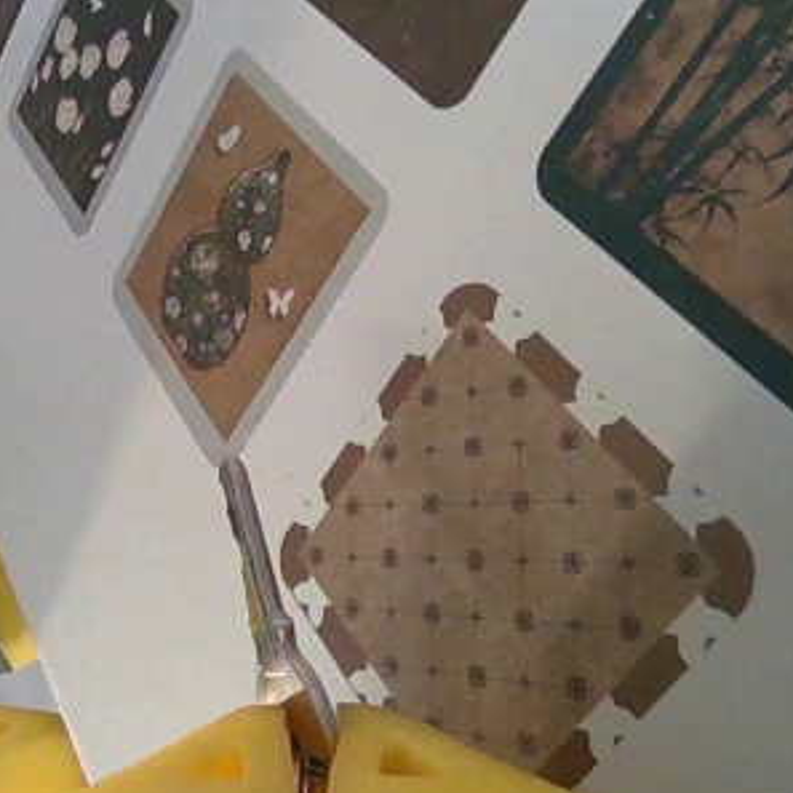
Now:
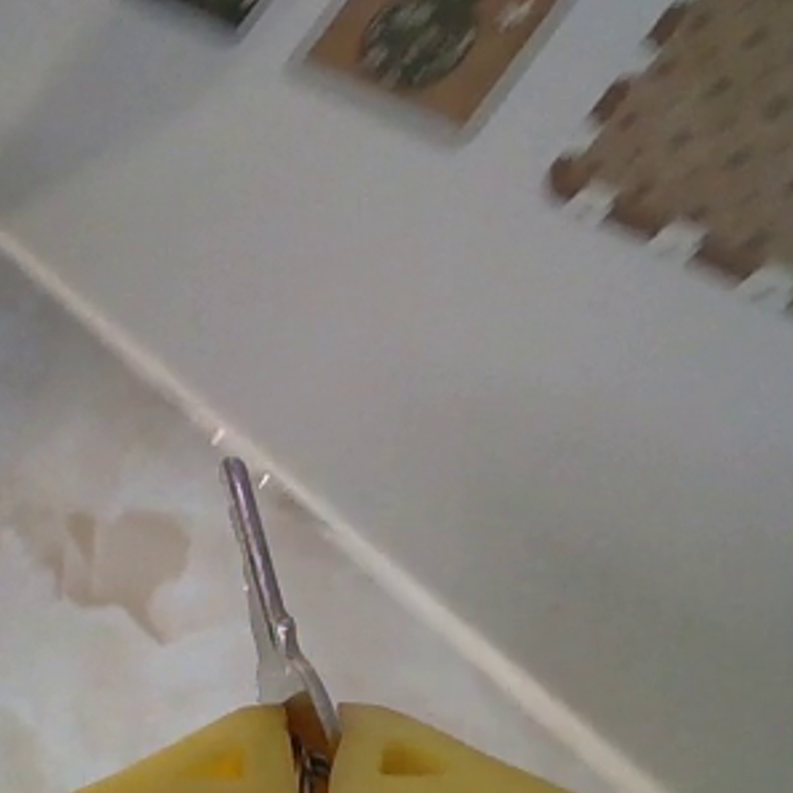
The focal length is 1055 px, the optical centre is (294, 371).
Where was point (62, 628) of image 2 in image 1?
out of view
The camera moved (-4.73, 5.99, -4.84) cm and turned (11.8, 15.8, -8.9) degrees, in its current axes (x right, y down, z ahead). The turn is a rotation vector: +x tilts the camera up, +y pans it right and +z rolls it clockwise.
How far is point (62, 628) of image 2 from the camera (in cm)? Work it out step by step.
Same point in image 1: out of view, so can't triangulate
Estimated depth ≈ 24.9 cm
